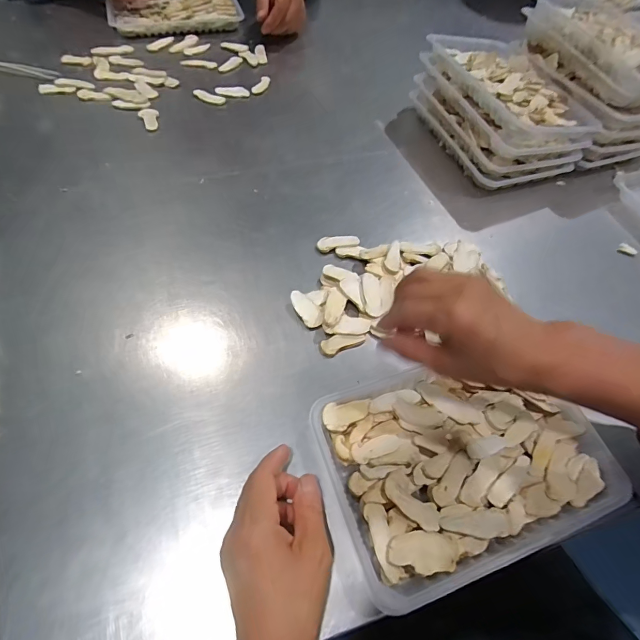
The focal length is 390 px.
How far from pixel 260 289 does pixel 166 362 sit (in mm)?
120

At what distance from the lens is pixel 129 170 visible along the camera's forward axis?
0.505 metres

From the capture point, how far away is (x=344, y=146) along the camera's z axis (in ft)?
1.838

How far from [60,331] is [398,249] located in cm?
36.7

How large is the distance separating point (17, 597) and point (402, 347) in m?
0.324

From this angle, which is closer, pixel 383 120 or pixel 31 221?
pixel 31 221

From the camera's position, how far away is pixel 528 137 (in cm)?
49.1

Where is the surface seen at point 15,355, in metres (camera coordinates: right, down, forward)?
(-0.287, 0.034, 0.365)

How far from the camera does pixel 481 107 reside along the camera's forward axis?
1.632 feet

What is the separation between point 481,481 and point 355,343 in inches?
6.40

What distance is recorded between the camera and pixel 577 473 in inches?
12.83

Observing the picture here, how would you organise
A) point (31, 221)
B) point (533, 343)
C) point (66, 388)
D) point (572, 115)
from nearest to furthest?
point (533, 343), point (66, 388), point (31, 221), point (572, 115)

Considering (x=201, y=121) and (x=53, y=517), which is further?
(x=201, y=121)

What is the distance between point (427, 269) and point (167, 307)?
26.2 cm

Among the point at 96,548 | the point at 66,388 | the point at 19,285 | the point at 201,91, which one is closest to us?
the point at 96,548

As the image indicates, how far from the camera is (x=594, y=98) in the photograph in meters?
0.503

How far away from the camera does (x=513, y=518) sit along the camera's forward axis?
305 millimetres

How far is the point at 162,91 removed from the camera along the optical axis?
0.599m

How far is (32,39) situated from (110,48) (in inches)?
5.09

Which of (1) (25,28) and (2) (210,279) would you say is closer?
(2) (210,279)

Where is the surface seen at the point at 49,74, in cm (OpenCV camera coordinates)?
(-41.9, -38.0, 60.1)

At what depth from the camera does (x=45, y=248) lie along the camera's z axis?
43.0 cm

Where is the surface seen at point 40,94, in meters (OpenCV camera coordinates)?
(-0.414, -0.334, 0.575)
